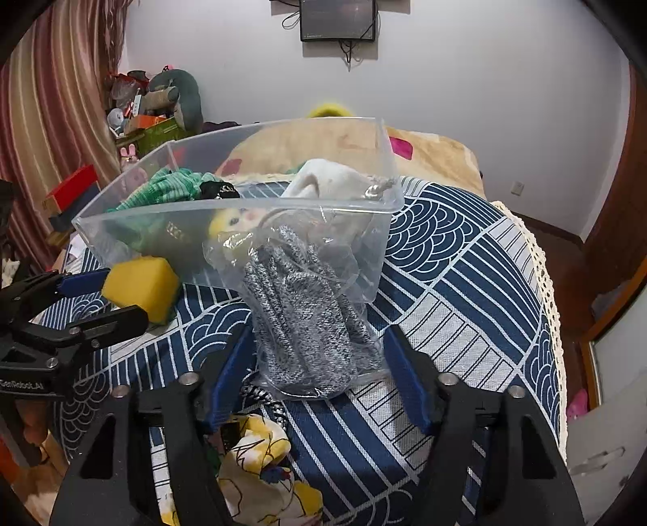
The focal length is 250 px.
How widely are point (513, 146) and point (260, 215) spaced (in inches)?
66.80

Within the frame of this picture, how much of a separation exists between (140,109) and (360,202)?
1.917 m

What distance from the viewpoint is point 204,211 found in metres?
0.111

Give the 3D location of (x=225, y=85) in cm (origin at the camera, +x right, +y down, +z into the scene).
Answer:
(-58.0, -117.9, 121.3)

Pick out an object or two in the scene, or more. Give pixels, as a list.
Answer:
- clear bag (303, 319)
- dark screen (337, 20)

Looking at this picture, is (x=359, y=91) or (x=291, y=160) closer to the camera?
(x=291, y=160)

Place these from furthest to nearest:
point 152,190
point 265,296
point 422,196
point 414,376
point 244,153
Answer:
point 244,153
point 422,196
point 152,190
point 265,296
point 414,376

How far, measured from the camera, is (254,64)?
109.3cm

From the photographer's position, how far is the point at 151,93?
1.123 m

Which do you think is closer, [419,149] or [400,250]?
[400,250]

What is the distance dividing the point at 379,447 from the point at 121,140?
1.866 metres

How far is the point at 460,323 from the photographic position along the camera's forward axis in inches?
4.72

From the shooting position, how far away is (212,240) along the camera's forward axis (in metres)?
0.127

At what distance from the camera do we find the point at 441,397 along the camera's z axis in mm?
66

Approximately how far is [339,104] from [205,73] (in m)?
0.937

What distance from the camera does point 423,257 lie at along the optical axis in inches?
6.24

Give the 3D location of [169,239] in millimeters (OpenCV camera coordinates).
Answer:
(-90, -18, 134)

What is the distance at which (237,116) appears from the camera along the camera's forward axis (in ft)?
4.512
